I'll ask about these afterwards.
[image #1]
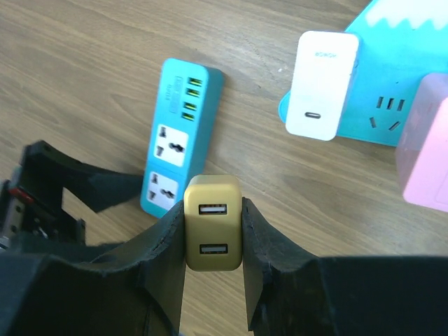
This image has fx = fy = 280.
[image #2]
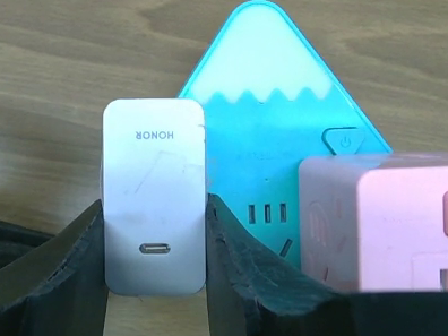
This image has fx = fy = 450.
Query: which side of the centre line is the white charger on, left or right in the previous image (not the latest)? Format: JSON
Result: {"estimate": "right"}
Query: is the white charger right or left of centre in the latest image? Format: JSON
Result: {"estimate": "left"}
